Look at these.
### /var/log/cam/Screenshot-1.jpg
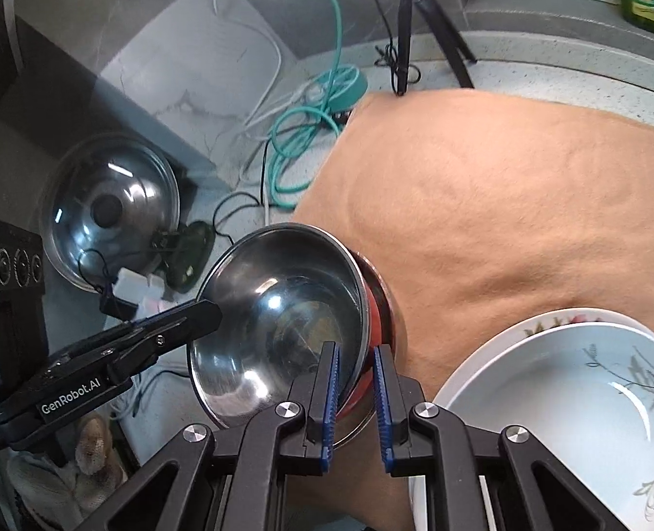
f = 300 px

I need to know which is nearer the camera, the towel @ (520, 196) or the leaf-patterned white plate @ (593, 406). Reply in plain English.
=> The leaf-patterned white plate, it seems.
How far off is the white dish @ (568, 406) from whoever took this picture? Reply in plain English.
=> I'd estimate 4.7 inches.
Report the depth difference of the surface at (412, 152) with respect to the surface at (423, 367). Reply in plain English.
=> 3.2 inches.
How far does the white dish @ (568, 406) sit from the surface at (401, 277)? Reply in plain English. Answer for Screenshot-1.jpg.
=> Roughly 6.3 inches in a straight line.
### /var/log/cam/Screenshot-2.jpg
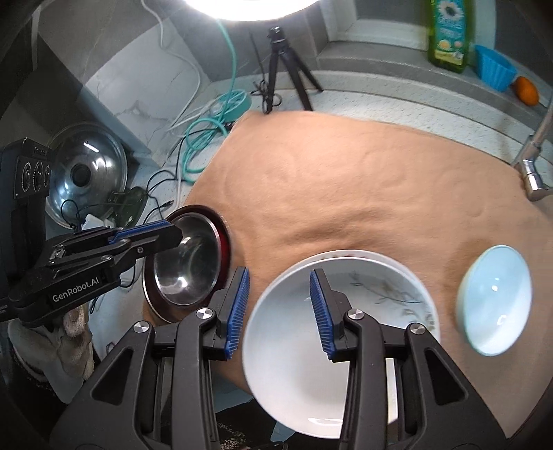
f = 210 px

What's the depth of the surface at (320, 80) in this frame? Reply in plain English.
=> About 15.9 inches.
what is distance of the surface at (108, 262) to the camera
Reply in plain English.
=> That's 3.6 inches.
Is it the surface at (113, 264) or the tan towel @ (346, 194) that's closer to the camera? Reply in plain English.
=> The surface at (113, 264) is nearer.
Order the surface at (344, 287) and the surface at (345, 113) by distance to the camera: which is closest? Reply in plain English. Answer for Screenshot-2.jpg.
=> Pretty sure it's the surface at (344, 287).
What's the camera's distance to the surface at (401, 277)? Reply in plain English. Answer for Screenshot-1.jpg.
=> I'd say 9.3 inches.
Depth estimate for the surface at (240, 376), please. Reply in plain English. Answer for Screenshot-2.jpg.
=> 8.2 inches from the camera.
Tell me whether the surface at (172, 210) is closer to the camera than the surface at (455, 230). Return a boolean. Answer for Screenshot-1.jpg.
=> false
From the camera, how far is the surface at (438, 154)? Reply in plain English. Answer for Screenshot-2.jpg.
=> It's 9.4 inches away.
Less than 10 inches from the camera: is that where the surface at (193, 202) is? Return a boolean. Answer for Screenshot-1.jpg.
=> false
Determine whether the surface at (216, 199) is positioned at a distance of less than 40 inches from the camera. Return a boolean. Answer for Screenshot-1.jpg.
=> true
